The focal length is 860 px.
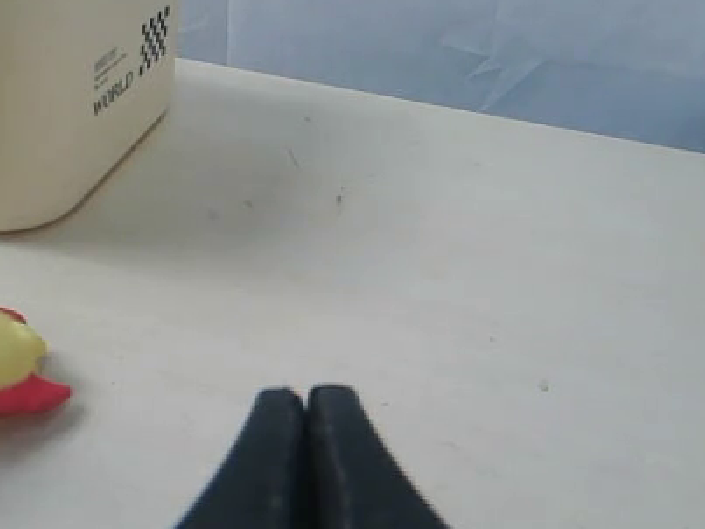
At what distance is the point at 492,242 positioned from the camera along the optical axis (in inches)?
19.91

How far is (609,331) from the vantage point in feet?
1.468

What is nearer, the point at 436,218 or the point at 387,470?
the point at 387,470

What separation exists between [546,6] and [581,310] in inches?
14.44

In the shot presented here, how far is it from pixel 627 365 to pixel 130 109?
313 millimetres

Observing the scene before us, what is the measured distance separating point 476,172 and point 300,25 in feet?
0.963

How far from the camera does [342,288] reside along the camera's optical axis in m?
0.449

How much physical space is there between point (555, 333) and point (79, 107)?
0.268 meters

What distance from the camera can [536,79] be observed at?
0.766 m

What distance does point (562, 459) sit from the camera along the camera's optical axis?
36.9 cm

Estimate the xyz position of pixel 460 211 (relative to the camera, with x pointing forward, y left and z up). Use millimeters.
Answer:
(532, -66, 33)

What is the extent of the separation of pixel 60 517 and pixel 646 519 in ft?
0.727

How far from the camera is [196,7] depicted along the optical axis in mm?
799

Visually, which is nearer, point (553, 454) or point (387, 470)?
point (387, 470)

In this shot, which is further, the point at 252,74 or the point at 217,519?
the point at 252,74

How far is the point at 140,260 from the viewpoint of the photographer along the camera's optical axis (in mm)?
446

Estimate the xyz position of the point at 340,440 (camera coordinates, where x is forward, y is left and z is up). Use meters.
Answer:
(0.100, 0.001, -0.020)

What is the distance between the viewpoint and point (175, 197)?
1.653 ft

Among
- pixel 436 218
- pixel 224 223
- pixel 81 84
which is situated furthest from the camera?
pixel 436 218

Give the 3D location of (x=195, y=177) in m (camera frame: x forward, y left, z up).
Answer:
(0.524, 0.097, 0.053)

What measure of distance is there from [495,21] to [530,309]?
0.374 m

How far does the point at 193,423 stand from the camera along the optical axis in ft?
1.171

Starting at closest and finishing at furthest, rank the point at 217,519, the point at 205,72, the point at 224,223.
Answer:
1. the point at 217,519
2. the point at 224,223
3. the point at 205,72
